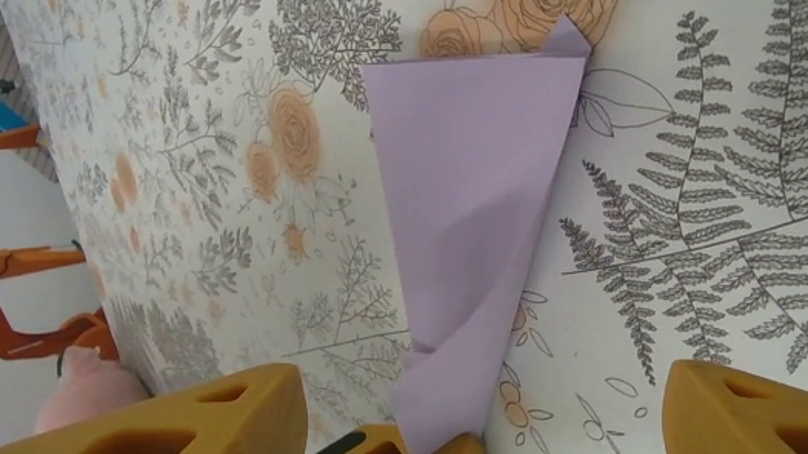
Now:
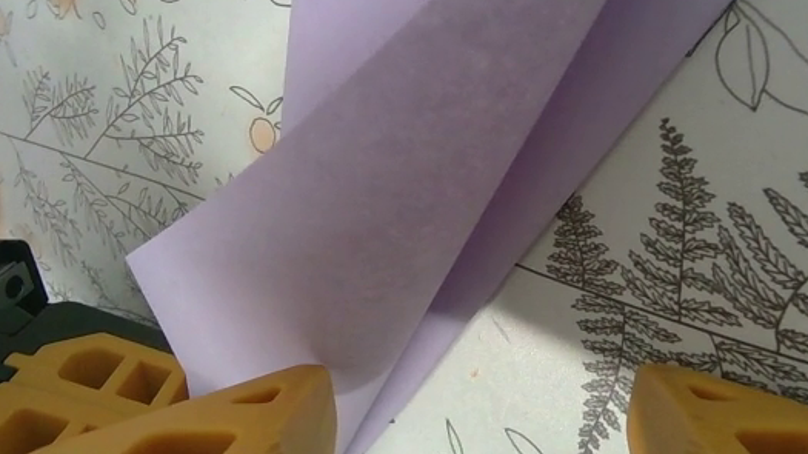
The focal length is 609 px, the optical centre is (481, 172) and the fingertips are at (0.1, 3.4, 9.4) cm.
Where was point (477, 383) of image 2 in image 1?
[579, 359]
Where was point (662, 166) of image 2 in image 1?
[594, 183]
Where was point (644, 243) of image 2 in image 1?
[608, 227]
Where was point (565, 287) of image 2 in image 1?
[589, 272]
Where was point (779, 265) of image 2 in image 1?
[664, 203]
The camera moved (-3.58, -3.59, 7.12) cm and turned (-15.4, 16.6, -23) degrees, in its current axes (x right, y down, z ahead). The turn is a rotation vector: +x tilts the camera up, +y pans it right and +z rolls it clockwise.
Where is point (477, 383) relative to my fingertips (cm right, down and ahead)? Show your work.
In image 1: (579, 359)
Lens distortion: small
Without the rotation = (579, 359) rotated by (15.4, -16.6, 23) degrees = (358, 181)
Parallax in y = 181 - 383 = -202 px
Pixels from centre = 181 - 172 = 9 px
Depth = (focal length × move down - pixels from centre × move ahead) / parallax = (609 × (-3.59) - 9 × 7.12) / (-202) = (-2186.31 - 64.08) / (-202) = -2250.39 / (-202) = 11.1 cm
Right of the camera = (x - centre x) × depth / focal length = (477 - 481) × 11.1 / 609 = -0.1 cm
Down from the camera = (y - centre y) × depth / focal length = (383 - 172) × 11.1 / 609 = 3.8 cm
Offset = (right, down, depth) - fingertips = (-0.1, 3.8, 11.1) - (0.1, 3.4, 9.4) = (-0.2, 0.4, 1.7) cm
If I closed now, would that point be between the fingertips? maybe
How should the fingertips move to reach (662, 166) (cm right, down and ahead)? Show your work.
In image 1: (594, 183)
Lens distortion: small
Without the rotation = (594, 183) rotated by (15.4, -16.6, 23) degrees = (440, 29)
Parallax in x = 440 - 662 = -222 px
Pixels from centre = 440 - 481 = -41 px
Depth = (focal length × move right - pixels from centre × move ahead) / parallax = (609 × (-3.58) - (-41) × 7.12) / (-222) = (-2180.22 - (-291.92)) / (-222) = -1888.3 / (-222) = 8.5 cm
Right of the camera = (x - centre x) × depth / focal length = (662 - 481) × 8.5 / 609 = 2.5 cm
Down from the camera = (y - centre y) × depth / focal length = (166 - 172) × 8.5 / 609 = -0.1 cm
Offset = (right, down, depth) - fingertips = (2.5, -0.1, 8.5) - (0.1, 3.4, 9.4) = (2.4, -3.5, -0.9) cm
If I closed now, would that point be between the fingertips? no
